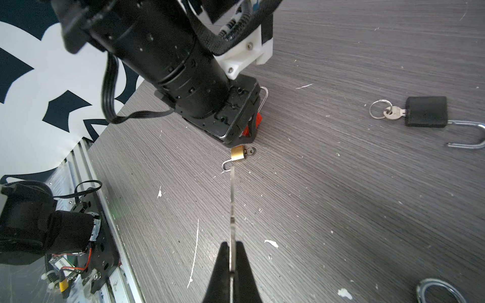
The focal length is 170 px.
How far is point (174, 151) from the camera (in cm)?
32.9
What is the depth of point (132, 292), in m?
0.252
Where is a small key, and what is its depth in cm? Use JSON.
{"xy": [393, 112], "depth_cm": 19.4}
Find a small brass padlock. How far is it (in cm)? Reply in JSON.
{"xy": [240, 152], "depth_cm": 25.6}
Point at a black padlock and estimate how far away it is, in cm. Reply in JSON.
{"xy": [427, 109], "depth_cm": 17.6}
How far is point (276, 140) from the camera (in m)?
0.247
